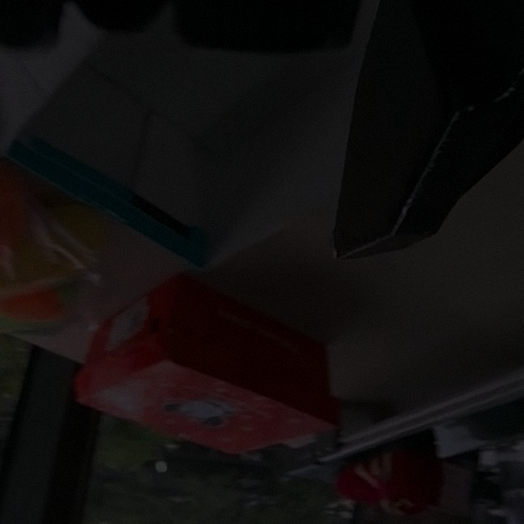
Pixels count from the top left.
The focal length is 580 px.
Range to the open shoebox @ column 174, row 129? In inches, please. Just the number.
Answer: 13.3
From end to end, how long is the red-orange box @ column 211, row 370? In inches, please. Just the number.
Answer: 9.9
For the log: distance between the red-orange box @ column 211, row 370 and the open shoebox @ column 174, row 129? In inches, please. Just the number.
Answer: 8.9
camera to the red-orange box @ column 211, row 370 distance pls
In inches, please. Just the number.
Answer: 19.1
